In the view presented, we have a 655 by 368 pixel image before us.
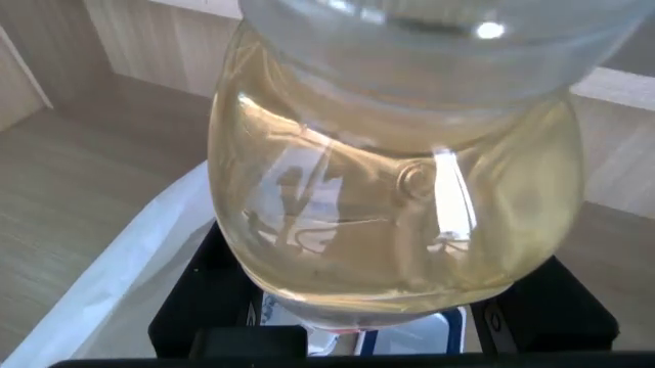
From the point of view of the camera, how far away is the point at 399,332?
30.1cm

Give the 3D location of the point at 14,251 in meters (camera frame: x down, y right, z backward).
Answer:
(0.084, -0.385, -0.407)

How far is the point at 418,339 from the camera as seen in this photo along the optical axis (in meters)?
0.30

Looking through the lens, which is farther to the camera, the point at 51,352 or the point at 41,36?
the point at 41,36

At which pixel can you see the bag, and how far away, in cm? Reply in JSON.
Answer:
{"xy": [113, 286], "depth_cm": 26.6}

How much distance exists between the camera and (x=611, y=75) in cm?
25.6

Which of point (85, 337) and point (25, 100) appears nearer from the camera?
point (85, 337)

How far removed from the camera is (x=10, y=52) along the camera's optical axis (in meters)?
0.52

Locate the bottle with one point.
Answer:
[398, 175]

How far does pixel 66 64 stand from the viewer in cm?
58.7

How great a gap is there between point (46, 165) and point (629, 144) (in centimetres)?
84.5

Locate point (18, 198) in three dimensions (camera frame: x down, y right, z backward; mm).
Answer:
(21, -434, -464)

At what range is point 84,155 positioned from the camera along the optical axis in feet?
1.75

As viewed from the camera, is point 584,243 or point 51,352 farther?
point 584,243

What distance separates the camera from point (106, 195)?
0.48m

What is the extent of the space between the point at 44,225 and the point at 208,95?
336mm

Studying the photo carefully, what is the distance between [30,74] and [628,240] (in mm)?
972

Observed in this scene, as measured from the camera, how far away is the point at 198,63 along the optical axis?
1.941 feet

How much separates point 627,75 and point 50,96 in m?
0.80
